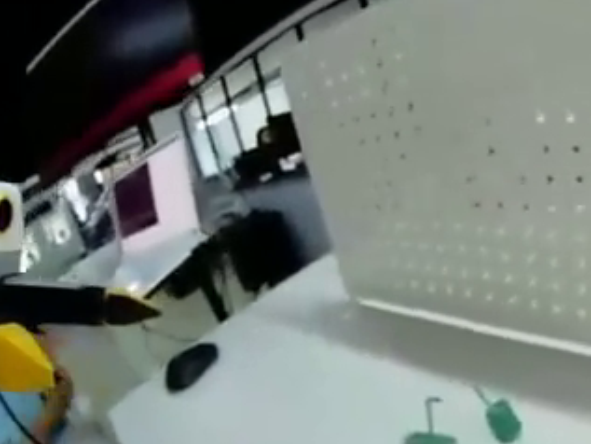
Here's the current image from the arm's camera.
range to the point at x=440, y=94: 13.1 inches
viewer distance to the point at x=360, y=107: 16.4 inches
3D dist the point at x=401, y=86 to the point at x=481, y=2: 4.6 inches
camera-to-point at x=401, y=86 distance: 14.3 inches
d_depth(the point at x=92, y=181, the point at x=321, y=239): 71.6 inches
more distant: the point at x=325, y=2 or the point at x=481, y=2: The point at x=325, y=2
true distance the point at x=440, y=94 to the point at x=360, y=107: 4.0 inches
